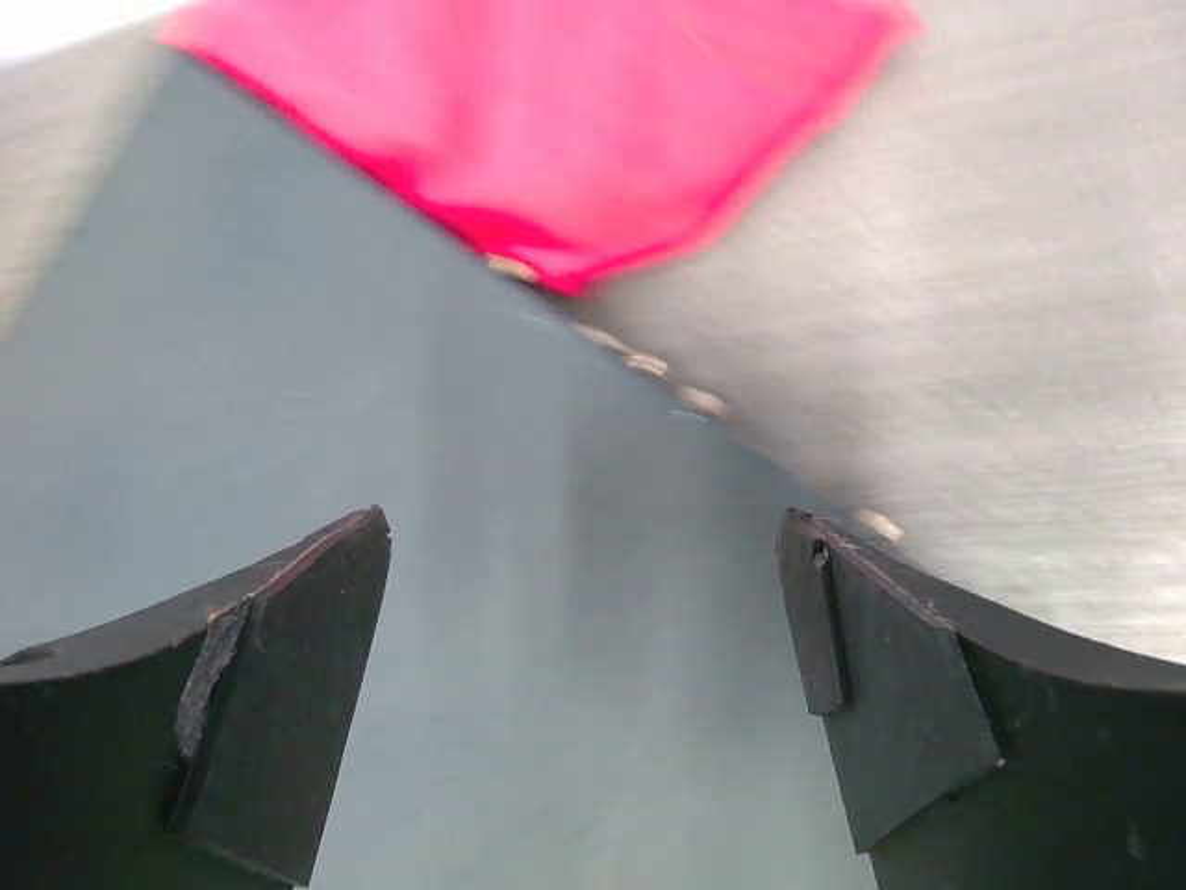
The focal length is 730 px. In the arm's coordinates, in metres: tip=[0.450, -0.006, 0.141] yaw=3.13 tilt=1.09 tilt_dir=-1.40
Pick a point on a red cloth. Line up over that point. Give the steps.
Red cloth: at (582, 138)
Where the gripper would land: (675, 550)
Offset right in the image ≈ -0.041 m
Offset up in the image ≈ 0.164 m
Image right, in the arm's axes = (cos(yaw), sin(yaw)) = (cos(3.13), sin(3.13)) = (-1.000, 0.012)
Image up, in the arm's axes = (-sin(yaw), cos(yaw)) = (-0.012, -1.000)
Move = offset right × image right + offset up × image up = -0.041 × (-1.000, 0.012) + 0.164 × (-0.012, -1.000) = (0.039, -0.164) m
Goal = tip + move = (0.450, -0.006) + (0.039, -0.164) = (0.489, -0.170) m
Distance to move = √(0.039² + (-0.164)²) = 0.169 m
Already lined up (within 0.02 m)? 0.169 ≥ 0.02, so no
